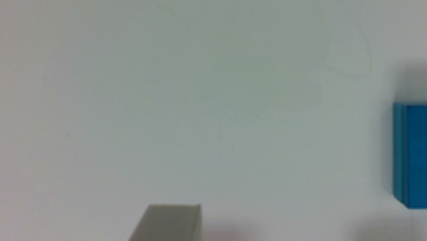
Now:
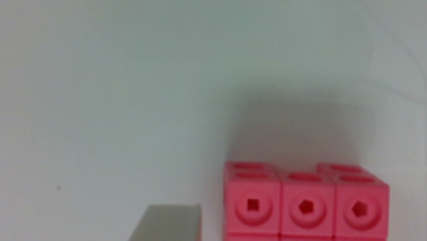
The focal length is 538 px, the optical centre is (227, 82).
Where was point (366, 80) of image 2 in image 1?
[252, 220]
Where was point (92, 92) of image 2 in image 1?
[93, 232]
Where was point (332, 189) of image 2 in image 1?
out of view
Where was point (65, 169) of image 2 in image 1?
out of view
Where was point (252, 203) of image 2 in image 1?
out of view
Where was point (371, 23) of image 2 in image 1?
[254, 187]
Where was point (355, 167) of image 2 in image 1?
out of view
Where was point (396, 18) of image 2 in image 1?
[268, 183]
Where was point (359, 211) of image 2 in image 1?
out of view
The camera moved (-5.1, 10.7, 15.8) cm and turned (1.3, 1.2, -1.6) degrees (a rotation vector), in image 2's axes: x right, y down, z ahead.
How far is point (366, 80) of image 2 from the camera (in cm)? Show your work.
In image 1: (252, 220)
Lens distortion: small
With the camera's turn undone = (252, 220) rotated by (-1.3, -1.2, 1.6) degrees = (237, 233)
Parallax in y = 233 − 80 = 153 px
Pixels from centre = 233 − 82 = 151 px
Depth = (focal length × move down − pixels from centre × move ahead) / parallax = (538 × 10.7 − 151 × 15.8) / 153 = (5756.6 − 2385.8) / 153 = 3370.8 / 153 = 22.0 cm
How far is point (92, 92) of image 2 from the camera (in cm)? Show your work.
In image 1: (93, 232)
Lens distortion: small
With the camera's turn undone = (93, 232) rotated by (-1.3, -1.2, 1.6) degrees = (76, 242)
Parallax in y = 242 − 92 = 150 px
Pixels from centre = 242 − 82 = 160 px
Depth = (focal length × move down − pixels from centre × move ahead) / parallax = (538 × 10.7 − 160 × 15.8) / 150 = (5756.6 − 2528) / 150 = 3228.6 / 150 = 21.5 cm
